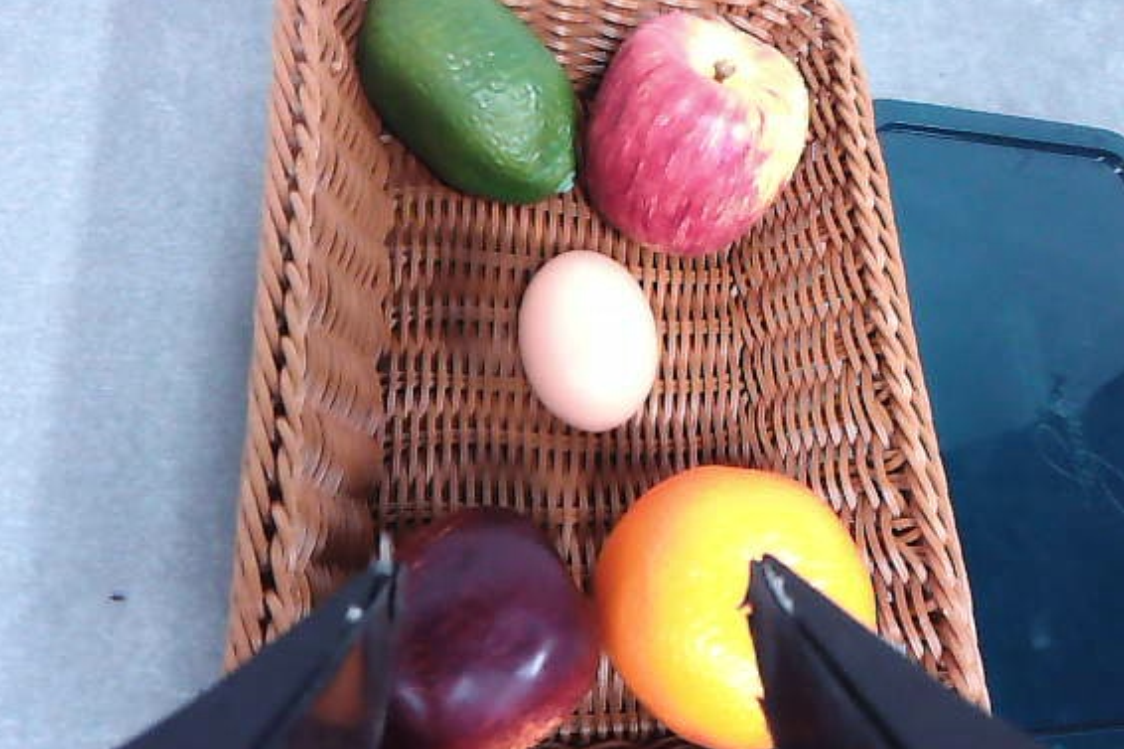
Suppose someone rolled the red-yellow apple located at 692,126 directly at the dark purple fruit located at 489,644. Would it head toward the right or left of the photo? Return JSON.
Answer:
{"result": "left"}
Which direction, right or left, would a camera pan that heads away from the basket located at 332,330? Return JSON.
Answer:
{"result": "right"}
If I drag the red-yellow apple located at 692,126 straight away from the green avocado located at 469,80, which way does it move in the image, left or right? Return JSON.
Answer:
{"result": "right"}
